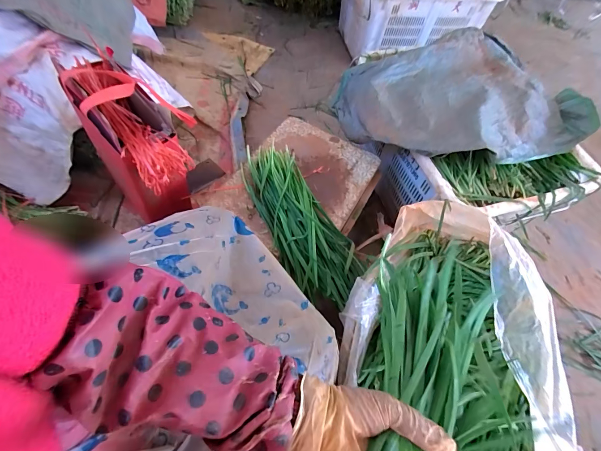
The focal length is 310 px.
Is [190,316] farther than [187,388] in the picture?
Yes

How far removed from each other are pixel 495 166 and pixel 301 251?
521mm

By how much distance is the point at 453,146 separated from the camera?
2.371ft

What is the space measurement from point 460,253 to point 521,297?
0.163 meters

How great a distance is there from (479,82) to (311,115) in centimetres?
68.3

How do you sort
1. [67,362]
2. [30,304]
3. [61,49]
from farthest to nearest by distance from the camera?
[61,49], [67,362], [30,304]

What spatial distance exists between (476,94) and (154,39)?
1143mm

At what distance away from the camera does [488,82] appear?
869 mm

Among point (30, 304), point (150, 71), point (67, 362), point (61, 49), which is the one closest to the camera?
point (30, 304)

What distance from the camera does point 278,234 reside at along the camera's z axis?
69.0 centimetres

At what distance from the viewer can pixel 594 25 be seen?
187.9 cm

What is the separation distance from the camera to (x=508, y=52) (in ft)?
3.176

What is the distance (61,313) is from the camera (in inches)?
7.99

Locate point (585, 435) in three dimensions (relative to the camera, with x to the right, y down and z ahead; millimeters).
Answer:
(747, 549, 800)

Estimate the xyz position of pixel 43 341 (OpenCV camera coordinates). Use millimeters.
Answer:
(-167, 76, 199)

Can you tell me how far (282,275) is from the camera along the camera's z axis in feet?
1.692

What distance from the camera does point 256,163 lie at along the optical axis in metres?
0.812

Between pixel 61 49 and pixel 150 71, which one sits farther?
pixel 150 71

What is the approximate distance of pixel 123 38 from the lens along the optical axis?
0.980m

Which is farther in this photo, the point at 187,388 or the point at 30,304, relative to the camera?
the point at 187,388

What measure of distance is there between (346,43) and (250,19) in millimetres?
510

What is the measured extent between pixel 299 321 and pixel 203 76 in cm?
131.0

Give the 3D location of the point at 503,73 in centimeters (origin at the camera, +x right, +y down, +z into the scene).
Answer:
(60.3, -45.2, 90.9)
